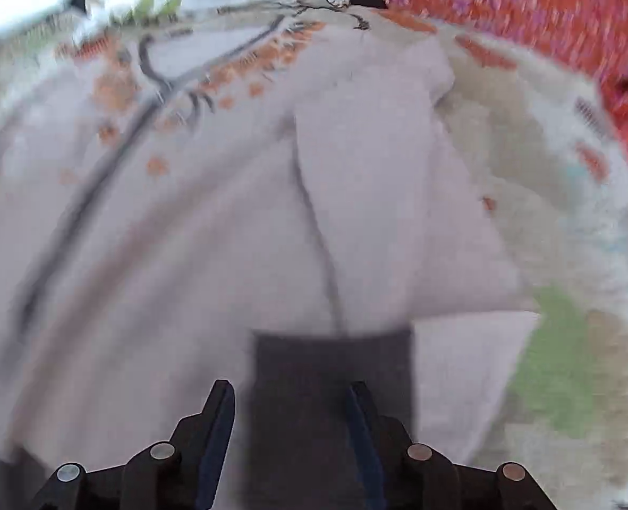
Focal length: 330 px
the surface at <405, 491> camera depth (cm) = 6.0
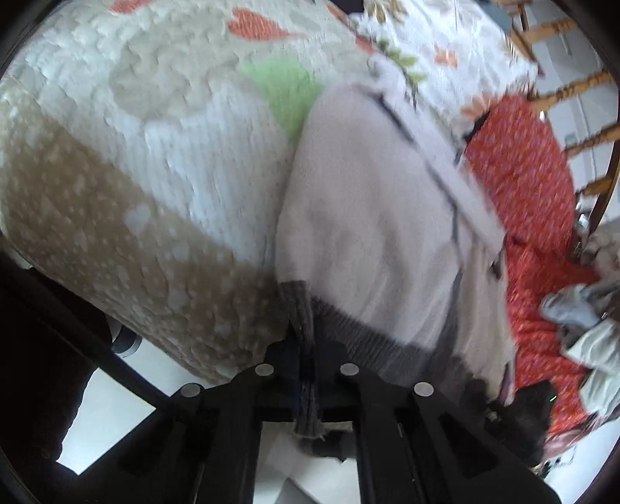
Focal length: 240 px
the surface at <309, 307> camera depth (cm) = 10.2
